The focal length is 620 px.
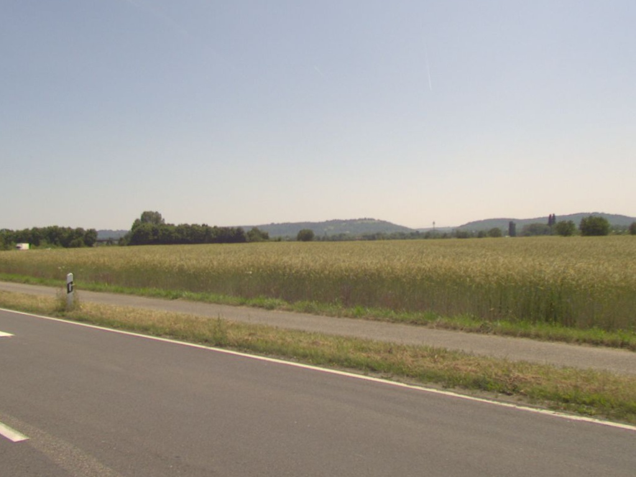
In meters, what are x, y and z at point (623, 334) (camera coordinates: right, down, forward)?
(5.20, 1.60, 11.07)

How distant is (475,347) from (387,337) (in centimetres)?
177

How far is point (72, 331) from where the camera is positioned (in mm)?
11943

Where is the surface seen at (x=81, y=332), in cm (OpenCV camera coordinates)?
(-466, 179, 1186)

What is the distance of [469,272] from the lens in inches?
594

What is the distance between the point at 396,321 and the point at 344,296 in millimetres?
3746

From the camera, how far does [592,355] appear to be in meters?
9.93

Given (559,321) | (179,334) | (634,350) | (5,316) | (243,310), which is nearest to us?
(634,350)

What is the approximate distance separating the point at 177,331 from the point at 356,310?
583 cm

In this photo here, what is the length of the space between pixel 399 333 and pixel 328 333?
1405 millimetres

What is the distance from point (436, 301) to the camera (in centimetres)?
1522

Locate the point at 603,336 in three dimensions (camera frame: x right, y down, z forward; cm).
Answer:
(478, 161, 1085)

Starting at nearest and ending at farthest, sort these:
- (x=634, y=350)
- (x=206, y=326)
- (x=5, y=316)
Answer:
(x=634, y=350) → (x=206, y=326) → (x=5, y=316)

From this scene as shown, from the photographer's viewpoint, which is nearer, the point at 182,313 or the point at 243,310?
the point at 182,313

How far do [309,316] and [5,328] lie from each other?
6.99 metres

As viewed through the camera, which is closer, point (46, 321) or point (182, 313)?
point (46, 321)

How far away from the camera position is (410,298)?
16.1m

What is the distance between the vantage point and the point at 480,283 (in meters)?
14.8

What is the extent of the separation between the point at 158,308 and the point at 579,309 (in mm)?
10979

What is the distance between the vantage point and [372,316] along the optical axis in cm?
1443

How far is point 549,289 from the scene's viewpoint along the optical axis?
13.7 metres

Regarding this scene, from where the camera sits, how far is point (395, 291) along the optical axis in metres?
16.3

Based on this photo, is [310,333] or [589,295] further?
[589,295]
